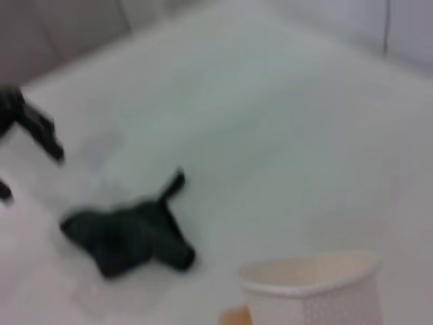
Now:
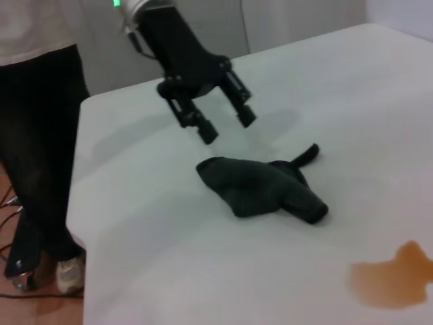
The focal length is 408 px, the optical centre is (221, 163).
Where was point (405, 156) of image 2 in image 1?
[265, 171]
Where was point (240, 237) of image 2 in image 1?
[113, 301]
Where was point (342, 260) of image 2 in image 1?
[213, 307]
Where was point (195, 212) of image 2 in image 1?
[64, 279]
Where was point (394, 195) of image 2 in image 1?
[256, 219]
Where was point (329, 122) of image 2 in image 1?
[194, 139]
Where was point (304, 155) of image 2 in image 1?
[171, 186]
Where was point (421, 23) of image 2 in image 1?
[272, 11]
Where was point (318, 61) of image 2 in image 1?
[180, 63]
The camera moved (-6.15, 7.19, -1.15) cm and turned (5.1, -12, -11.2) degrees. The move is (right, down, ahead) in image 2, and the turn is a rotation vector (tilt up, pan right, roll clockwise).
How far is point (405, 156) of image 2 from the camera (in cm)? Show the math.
Match in image 1: (265, 171)
Lens distortion: small
Without the rotation = (265, 171) rotated by (-5.1, 12, 11.2) degrees = (349, 226)
Parallax in y = 226 - 156 = 70 px
Pixels from centre = 226 - 163 = 63 px
Depth = (focal length * move down - pixels from centre * move ahead) / parallax = (408 * 7.19 - 63 * (-1.15)) / 70 = (2933.52 - (-72.45)) / 70 = 3005.97 / 70 = 42.9 cm
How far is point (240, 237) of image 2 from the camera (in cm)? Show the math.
Match in image 1: (113, 301)
Lens distortion: small
Without the rotation = (113, 301) rotated by (-5.1, 12, 11.2) degrees = (171, 321)
Parallax in y = 321 - 237 = 84 px
Pixels from centre = 321 - 163 = 158 px
Depth = (focal length * move down - pixels from centre * move ahead) / parallax = (408 * 7.19 - 158 * (-1.15)) / 84 = (2933.52 - (-181.7)) / 84 = 3115.22 / 84 = 37.1 cm
